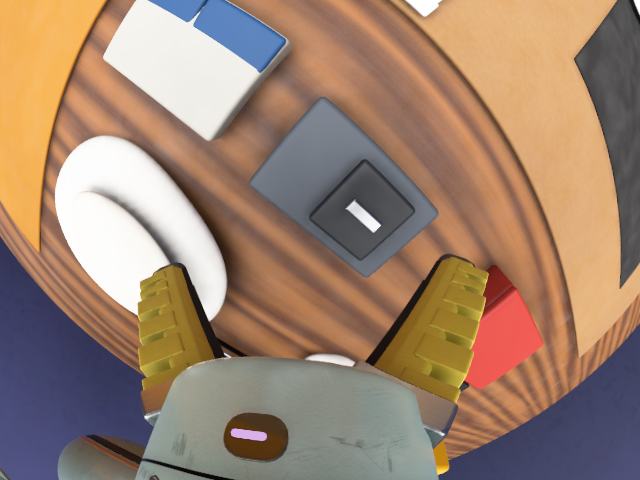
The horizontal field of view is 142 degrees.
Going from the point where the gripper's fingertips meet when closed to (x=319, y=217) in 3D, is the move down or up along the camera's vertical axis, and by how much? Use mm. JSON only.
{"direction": "up", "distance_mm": 37}

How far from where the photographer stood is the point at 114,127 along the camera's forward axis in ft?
0.56

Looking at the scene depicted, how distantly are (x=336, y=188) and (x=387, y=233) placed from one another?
4.8 cm

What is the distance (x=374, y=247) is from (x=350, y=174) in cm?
5.5

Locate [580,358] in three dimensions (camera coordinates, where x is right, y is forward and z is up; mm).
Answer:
(647, 356, -294)

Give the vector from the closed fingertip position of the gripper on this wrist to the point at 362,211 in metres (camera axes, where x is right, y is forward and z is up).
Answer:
(0.033, 0.049, 0.040)

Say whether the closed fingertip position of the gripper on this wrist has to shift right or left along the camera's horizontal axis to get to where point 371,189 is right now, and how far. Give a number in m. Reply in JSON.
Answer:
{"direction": "right", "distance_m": 0.038}

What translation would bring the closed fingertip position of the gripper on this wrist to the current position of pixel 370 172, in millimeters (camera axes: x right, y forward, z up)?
(37, 40, 64)

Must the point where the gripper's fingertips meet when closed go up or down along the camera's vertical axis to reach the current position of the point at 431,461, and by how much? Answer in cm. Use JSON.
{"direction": "down", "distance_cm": 2.1}

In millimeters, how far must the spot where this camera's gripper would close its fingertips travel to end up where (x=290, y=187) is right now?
81

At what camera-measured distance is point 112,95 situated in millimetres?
155

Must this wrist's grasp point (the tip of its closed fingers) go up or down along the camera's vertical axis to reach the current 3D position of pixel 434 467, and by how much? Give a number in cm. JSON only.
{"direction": "down", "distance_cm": 2.3}

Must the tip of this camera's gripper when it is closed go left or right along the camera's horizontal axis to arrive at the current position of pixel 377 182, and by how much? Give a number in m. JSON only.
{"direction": "right", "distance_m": 0.042}

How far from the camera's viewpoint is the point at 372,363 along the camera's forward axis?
62 millimetres

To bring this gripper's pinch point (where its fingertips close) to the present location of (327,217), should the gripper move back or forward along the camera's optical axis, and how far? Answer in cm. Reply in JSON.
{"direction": "forward", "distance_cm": 5.6}

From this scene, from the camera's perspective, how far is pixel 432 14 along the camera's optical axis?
0.12 metres

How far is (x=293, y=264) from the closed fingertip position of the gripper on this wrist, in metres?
0.12

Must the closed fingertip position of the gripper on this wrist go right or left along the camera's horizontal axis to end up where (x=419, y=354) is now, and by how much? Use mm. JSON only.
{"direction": "right", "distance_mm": 31}

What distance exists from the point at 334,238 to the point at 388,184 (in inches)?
2.06

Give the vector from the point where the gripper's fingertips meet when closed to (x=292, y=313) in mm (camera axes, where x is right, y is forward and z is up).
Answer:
(-23, 144, -54)
